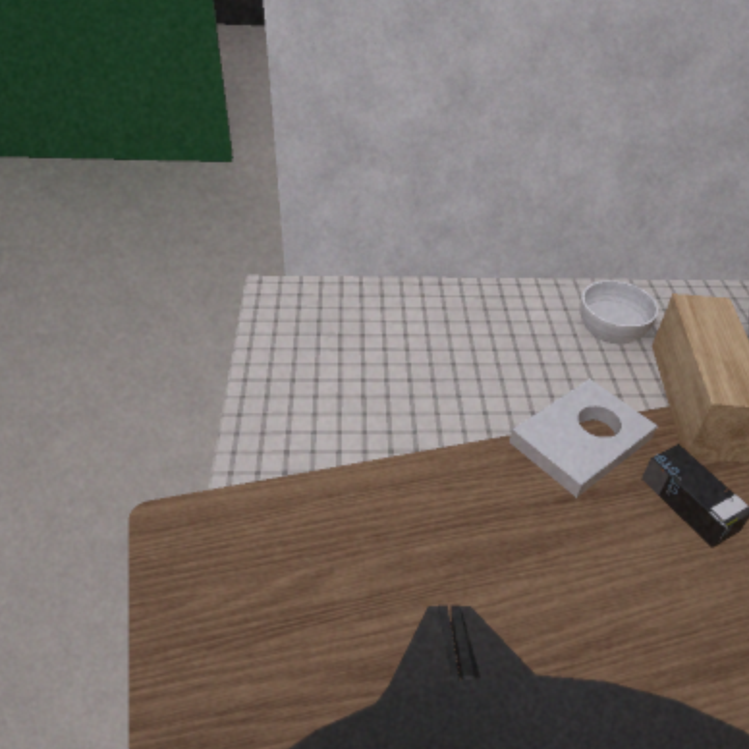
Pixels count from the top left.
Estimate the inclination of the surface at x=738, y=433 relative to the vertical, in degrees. 0
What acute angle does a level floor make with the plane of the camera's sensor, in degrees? 47
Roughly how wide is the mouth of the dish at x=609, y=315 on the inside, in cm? 5
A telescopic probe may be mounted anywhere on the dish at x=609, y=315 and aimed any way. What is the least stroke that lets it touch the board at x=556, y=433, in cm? 5
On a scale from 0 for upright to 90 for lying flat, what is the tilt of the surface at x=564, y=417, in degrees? 90
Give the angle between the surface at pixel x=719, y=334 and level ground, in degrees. 0
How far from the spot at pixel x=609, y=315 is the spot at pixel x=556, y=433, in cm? 13
